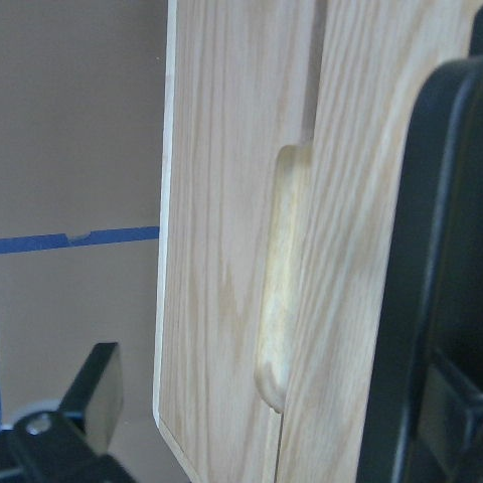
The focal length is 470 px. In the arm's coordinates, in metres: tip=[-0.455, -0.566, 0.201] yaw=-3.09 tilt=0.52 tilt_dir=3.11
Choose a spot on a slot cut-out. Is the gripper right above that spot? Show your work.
Slot cut-out: pixel (280, 281)
Where the gripper would land: (106, 234)
Offset right in the image ≈ 0.044 m
Offset up in the image ≈ 0.003 m
Image right, in the arm's axes = (cos(yaw), sin(yaw)) = (cos(-3.09), sin(-3.09)) = (-0.999, -0.052)
Image up, in the arm's axes = (-sin(yaw), cos(yaw)) = (0.052, -0.999)
Move = offset right * image right + offset up * image up = 0.044 * (-0.999, -0.052) + 0.003 * (0.052, -0.999) = (-0.044, -0.005) m
New position = tip + move = (-0.455, -0.566) + (-0.044, -0.005) = (-0.499, -0.571) m
Length of the move = sqrt((-0.044)^2 + (-0.005)^2) = 0.044 m
Lined up (within 0.02 m)? 0.044 >= 0.02, so no
